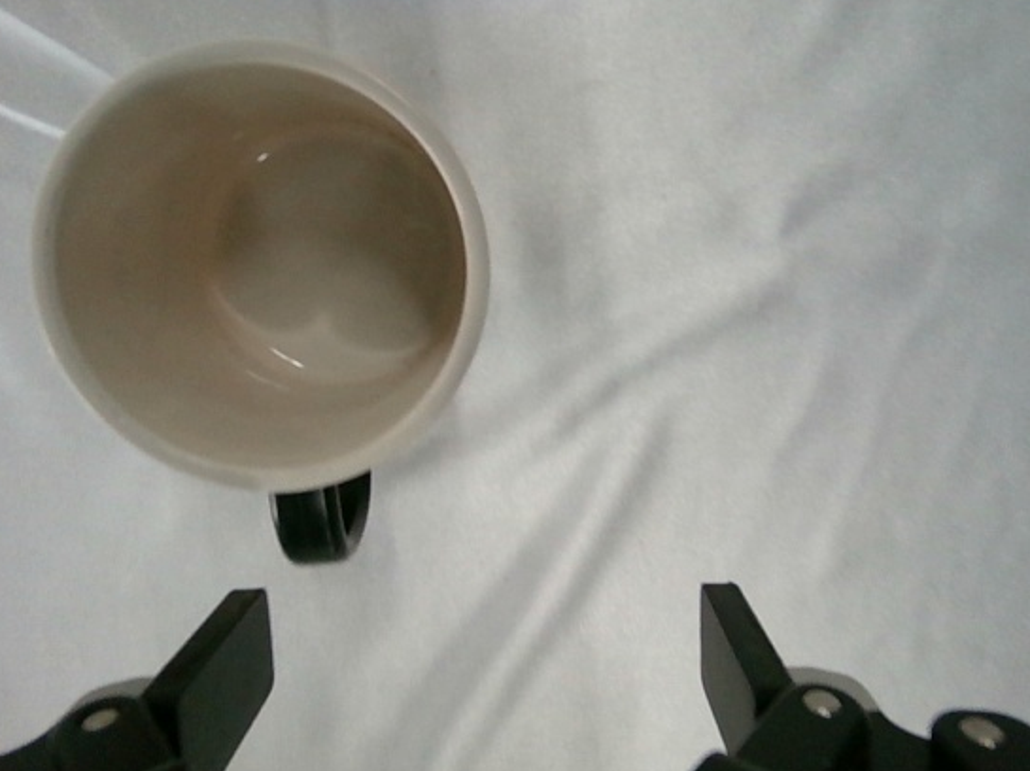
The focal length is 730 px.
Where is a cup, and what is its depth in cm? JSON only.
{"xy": [263, 256], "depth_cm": 22.0}
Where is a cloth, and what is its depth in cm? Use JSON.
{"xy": [792, 137], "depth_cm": 24.1}
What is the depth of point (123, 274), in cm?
16.8
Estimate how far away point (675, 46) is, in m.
0.233
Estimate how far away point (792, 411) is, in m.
0.254
